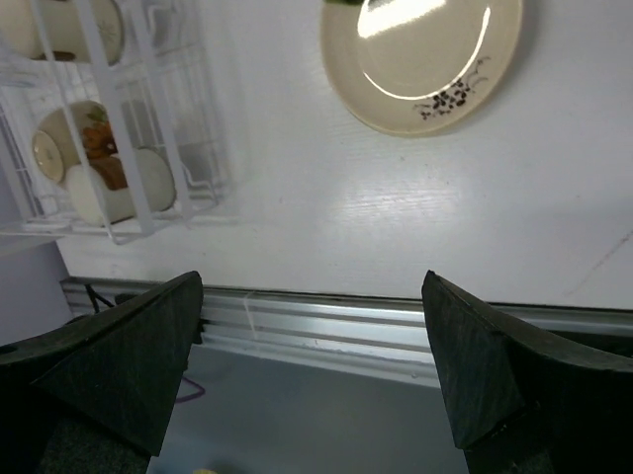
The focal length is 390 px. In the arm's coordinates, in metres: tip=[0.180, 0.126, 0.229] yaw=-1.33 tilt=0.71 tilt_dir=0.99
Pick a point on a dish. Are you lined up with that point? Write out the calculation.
Dish: at (420, 60)
Spot straight below the gripper: (454, 173)
Error right in the image: about -0.034 m
Error up in the image: about 0.088 m
Image right, in the arm's axes = (cos(yaw), sin(yaw)) = (cos(-1.33), sin(-1.33)) = (0.238, -0.971)
Image up, in the arm's axes = (-sin(yaw), cos(yaw)) = (0.971, 0.238)
Move = error right * image right + error up * image up = -0.034 * (0.238, -0.971) + 0.088 * (0.971, 0.238) = (0.077, 0.054) m
Goal = tip + move = (0.180, 0.126) + (0.077, 0.054) = (0.257, 0.180) m
Length of the move = sqrt(0.077^2 + 0.054^2) = 0.094 m
Lined up (within 0.02 m)? 0.094 >= 0.02, so no
